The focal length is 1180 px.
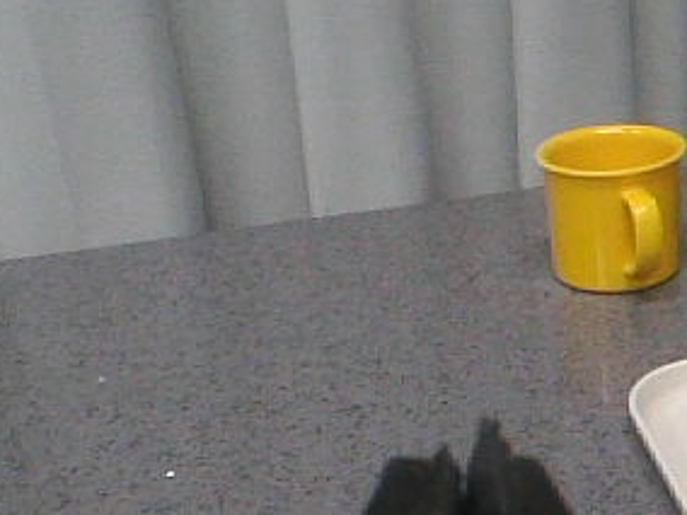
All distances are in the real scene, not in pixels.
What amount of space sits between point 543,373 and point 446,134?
0.284 metres

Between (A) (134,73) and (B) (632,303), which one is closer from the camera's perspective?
(B) (632,303)

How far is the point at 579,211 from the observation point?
1.946ft

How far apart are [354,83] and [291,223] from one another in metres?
0.098

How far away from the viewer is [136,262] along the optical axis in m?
0.738

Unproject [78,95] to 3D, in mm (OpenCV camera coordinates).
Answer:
(-157, -97, 736)

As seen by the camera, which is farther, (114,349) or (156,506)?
(114,349)

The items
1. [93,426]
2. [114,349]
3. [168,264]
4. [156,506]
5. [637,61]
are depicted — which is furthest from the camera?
[637,61]

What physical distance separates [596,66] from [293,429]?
36.4cm

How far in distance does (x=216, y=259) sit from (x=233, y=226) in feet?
0.236

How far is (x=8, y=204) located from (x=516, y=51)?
0.329 m

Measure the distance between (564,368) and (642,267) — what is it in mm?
83

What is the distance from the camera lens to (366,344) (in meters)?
0.586

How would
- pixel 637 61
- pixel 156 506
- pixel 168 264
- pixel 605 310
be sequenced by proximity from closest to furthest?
pixel 156 506 < pixel 605 310 < pixel 168 264 < pixel 637 61

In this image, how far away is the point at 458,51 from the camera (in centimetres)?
76.1

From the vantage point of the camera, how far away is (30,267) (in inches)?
29.86

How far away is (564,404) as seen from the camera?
502 millimetres

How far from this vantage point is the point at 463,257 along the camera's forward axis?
675 millimetres

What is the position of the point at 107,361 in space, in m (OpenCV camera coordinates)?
(-0.117, 0.052, 0.609)

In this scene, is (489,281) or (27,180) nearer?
(489,281)

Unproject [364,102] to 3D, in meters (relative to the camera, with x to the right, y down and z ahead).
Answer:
(0.013, -0.098, 0.755)

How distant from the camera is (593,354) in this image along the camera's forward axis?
1.782ft

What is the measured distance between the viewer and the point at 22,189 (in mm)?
753
